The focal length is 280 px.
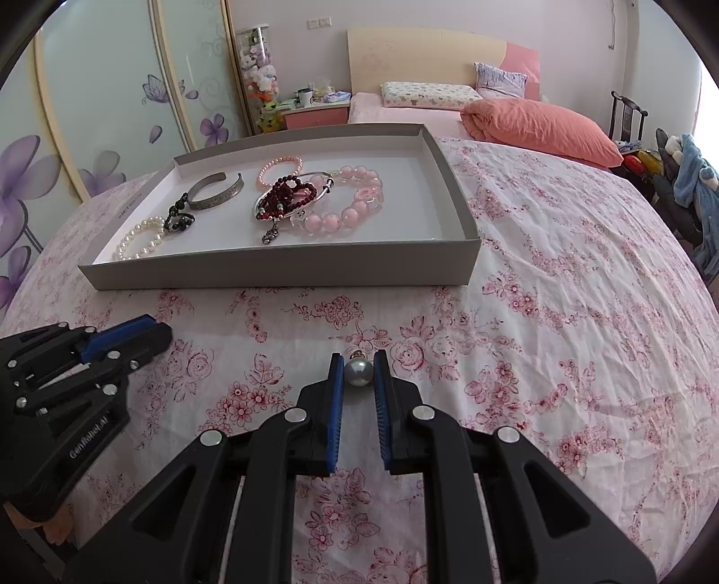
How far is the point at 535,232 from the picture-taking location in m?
0.182

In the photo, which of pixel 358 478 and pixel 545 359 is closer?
pixel 358 478

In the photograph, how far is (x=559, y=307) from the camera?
13.9cm

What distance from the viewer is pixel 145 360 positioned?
11.3 centimetres

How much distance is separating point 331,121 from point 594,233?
72.25 inches

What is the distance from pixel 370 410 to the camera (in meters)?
0.114

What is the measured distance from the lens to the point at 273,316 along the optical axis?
15.0 centimetres

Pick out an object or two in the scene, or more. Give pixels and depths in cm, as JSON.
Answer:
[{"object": "pink floral cloth", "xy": [562, 315], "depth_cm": 13.5}, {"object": "bed", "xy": [517, 117], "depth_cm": 77.7}]

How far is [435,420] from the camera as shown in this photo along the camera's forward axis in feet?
0.236

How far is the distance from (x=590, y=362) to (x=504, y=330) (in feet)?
0.200

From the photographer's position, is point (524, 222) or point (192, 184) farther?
point (192, 184)

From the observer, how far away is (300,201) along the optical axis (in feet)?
0.655

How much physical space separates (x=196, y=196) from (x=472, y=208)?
0.276 m

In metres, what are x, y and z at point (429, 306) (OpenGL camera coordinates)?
(0.038, -0.008, -0.148)

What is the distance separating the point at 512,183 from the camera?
0.235 metres

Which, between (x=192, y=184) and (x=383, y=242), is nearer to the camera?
(x=383, y=242)

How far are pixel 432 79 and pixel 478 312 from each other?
2.114 m

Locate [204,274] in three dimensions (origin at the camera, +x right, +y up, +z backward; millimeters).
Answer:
(-96, 11, -152)
